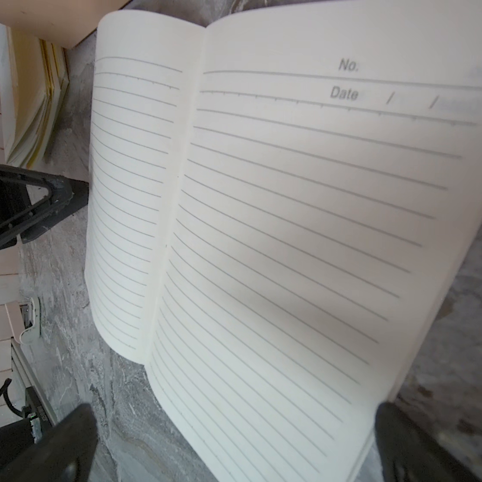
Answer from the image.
1. How far do the arm's fingertips sit from the lined notebook at <305, 139>? Report lengths in m. Leave out the unit.
0.099
